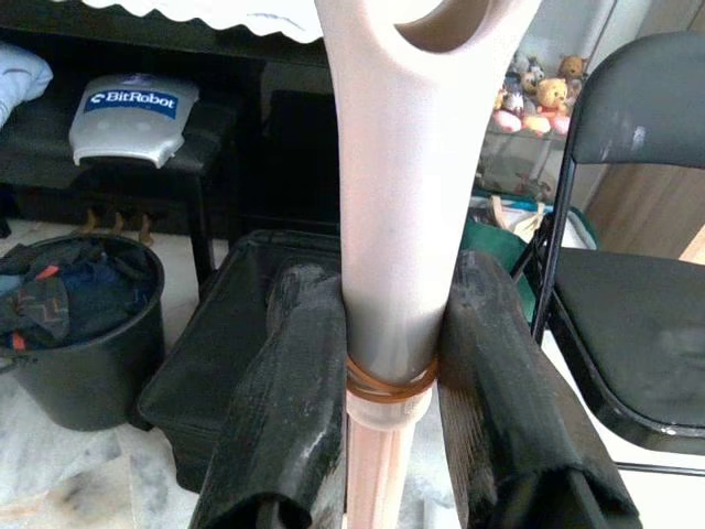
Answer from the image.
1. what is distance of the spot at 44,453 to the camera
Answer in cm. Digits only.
81.4
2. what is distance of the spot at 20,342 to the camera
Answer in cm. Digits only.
68.5
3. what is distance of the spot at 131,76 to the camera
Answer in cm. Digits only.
78.8
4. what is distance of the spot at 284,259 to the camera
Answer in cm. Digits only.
92.7
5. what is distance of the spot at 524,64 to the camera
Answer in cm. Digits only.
125.5
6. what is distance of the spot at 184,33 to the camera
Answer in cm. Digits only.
66.6
